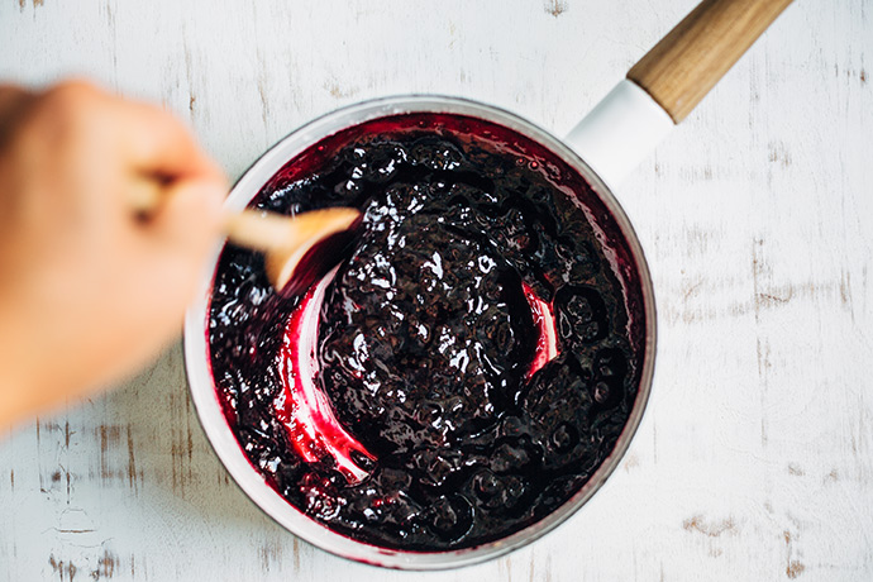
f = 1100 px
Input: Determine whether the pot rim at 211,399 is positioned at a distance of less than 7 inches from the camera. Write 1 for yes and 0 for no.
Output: 0
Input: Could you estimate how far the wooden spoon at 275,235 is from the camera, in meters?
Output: 0.395
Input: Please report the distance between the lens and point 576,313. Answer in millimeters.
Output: 436
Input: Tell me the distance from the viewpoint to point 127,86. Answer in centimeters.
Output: 47.4
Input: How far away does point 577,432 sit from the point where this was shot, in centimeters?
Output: 42.2
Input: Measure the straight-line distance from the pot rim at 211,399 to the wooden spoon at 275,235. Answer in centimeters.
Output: 6.3
